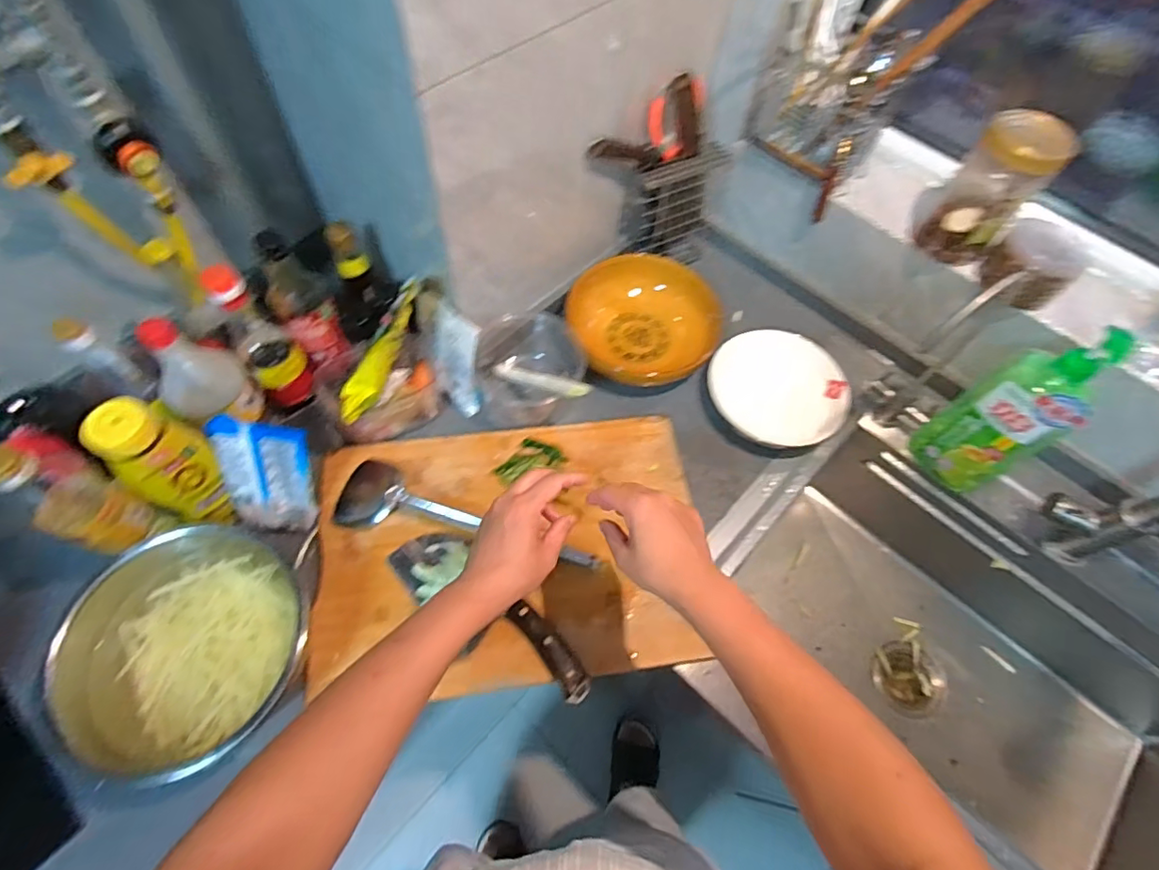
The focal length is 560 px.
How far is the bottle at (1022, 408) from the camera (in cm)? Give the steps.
Endpoints: (925, 471), (1135, 336)
Real size ≈ 31.0 cm
Size in pixels = √((1135 − 925)² + (471 − 336)²) = 250 px
Depth = focal length × real size / size in pixels = 560 × 31.0 / 250 = 69.4 cm
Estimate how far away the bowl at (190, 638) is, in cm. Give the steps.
Endpoints: (47, 651), (302, 650)
Real size ≈ 27.0 cm
Size in pixels = √((302 − 47)² + (651 − 650)²) = 255 px
Depth = focal length × real size / size in pixels = 560 × 27.0 / 255 = 59.3 cm
